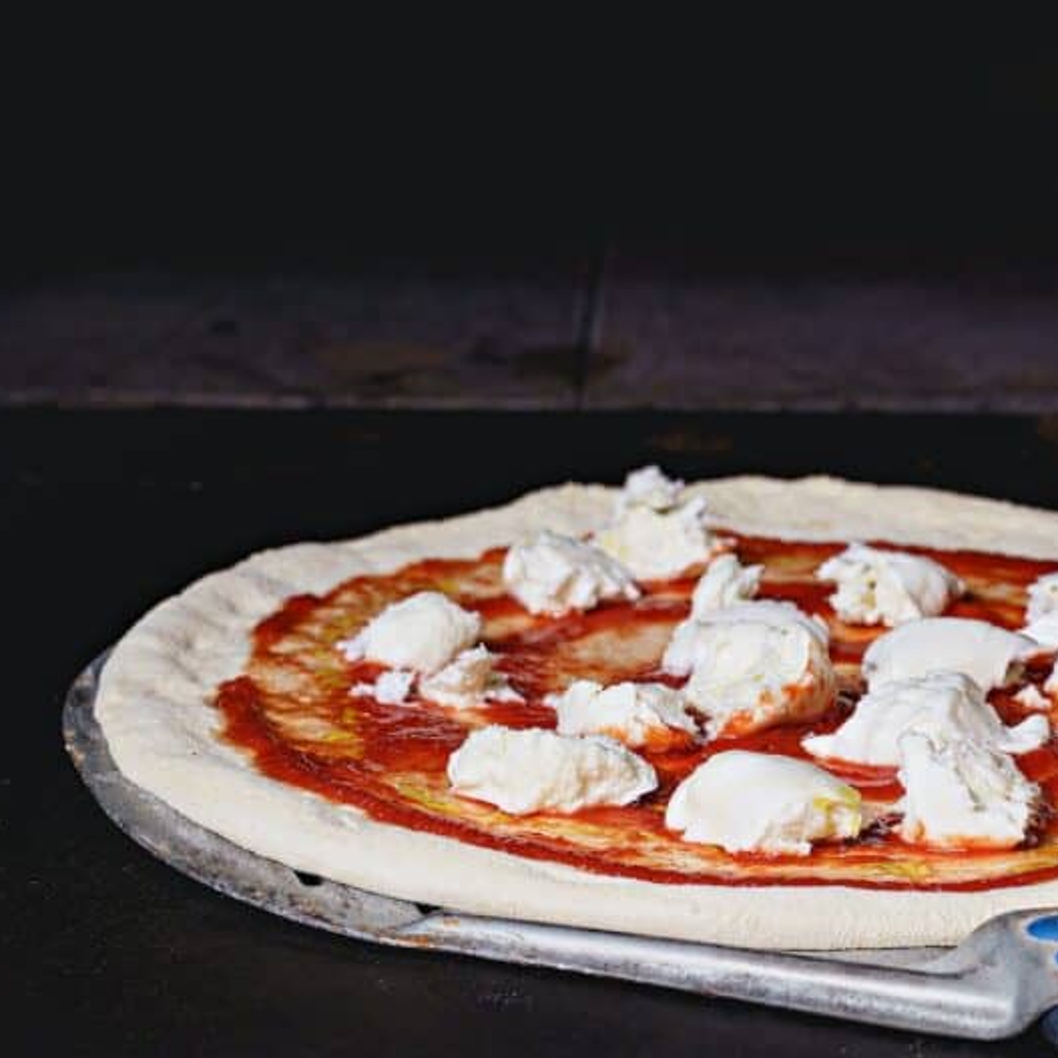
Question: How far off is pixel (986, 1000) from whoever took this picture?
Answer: Approx. 33.5 inches.

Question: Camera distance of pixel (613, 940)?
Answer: Approx. 34.7 inches.

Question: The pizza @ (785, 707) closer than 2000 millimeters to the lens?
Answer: Yes.

